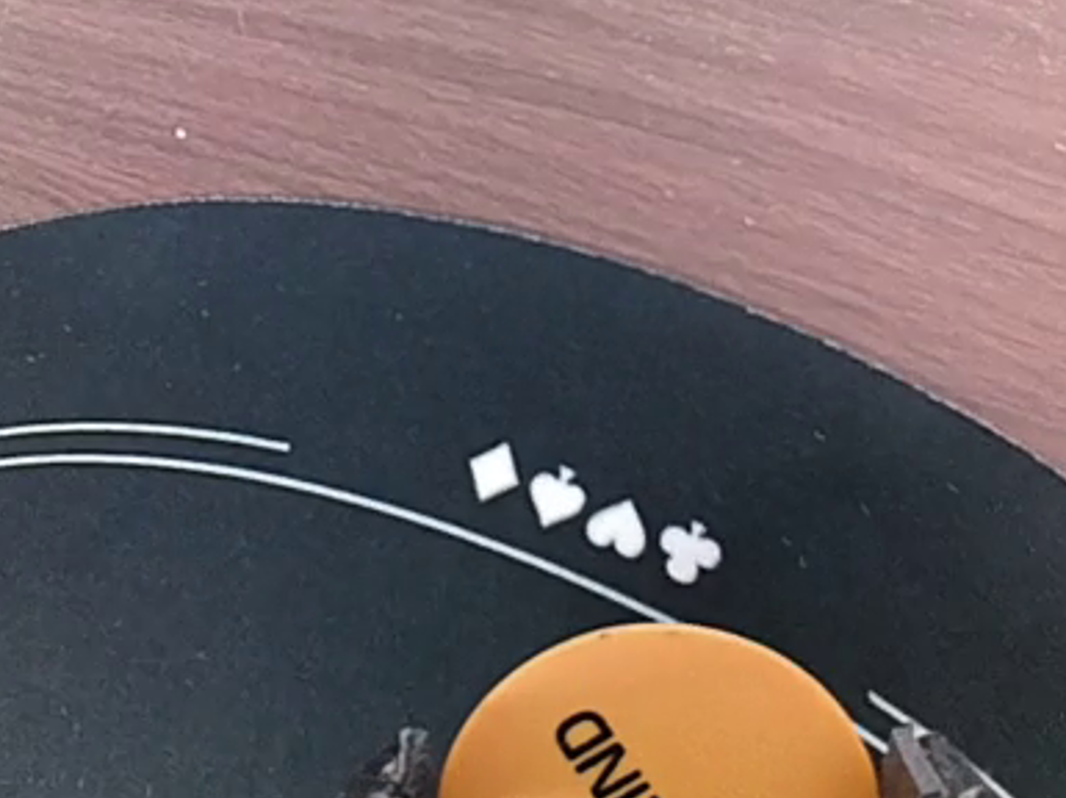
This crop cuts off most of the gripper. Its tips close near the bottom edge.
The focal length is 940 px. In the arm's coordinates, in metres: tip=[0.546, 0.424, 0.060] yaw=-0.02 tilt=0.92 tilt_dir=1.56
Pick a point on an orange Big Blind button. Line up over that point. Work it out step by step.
Orange Big Blind button: at (657, 791)
Where the gripper would land: (665, 788)
Offset right in the image ≈ 0.000 m
Offset up in the image ≈ 0.000 m
Image right, in the arm's axes = (cos(yaw), sin(yaw)) = (cos(-0.02), sin(-0.02)) = (1.000, -0.020)
Image up, in the arm's axes = (-sin(yaw), cos(yaw)) = (0.020, 1.000)
Move = offset right · image right + offset up · image up = 0.000 · (1.000, -0.020) + 0.000 · (0.020, 1.000) = (0.000, 0.000) m
New position = tip + move = (0.546, 0.424) + (0.000, 0.000) = (0.546, 0.424) m
Distance to move = √(0.000² + 0.000²) = 0.000 m
Already lined up (within 0.02 m)? 0.000 < 0.02, so yes
